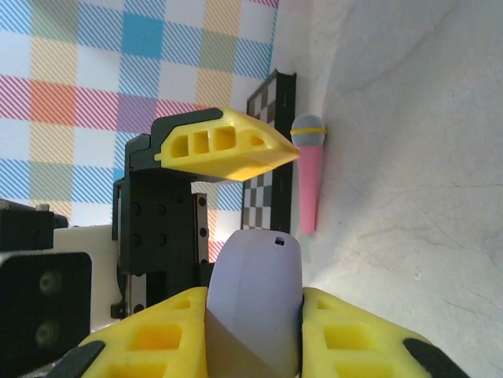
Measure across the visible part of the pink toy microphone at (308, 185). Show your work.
Physical size ≈ 17.9 cm
Endpoints: (308, 114), (308, 233)
Size in the image = 233 − 114 = 119 px
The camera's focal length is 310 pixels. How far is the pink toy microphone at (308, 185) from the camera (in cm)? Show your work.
Depth = focal length × physical size ÷ size in the image = 310 × 17.9 ÷ 119 = 46.6 cm
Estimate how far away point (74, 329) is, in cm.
12.0
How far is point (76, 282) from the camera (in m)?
0.125
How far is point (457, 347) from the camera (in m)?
0.250
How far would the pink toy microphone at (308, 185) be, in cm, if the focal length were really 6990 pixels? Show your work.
Depth = focal length × physical size ÷ size in the image = 6990 × 17.9 ÷ 119 = 1051.4 cm
